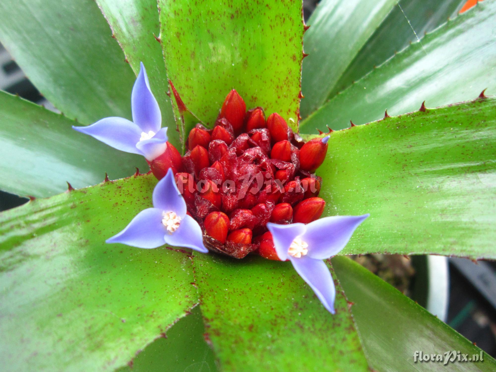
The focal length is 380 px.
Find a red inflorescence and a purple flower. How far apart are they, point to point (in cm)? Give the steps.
Red inflorescence: pixel (247, 178), depth ≈ 10.2 cm
Purple flower: pixel (314, 250), depth ≈ 8.6 cm
Offset in the image plane ≈ 2.2 cm
Depth offset = 10.2 - 8.6 = 1.6 cm
Straight-line distance = sqrt(offset in the image plane^2 + depth offset^2) = sqrt(2.2^2 + 1.6^2) = 2.7 cm
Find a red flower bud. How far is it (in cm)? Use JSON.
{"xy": [234, 110], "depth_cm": 11.5}
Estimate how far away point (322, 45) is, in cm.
15.5
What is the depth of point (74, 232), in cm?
9.5
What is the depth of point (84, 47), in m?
0.139
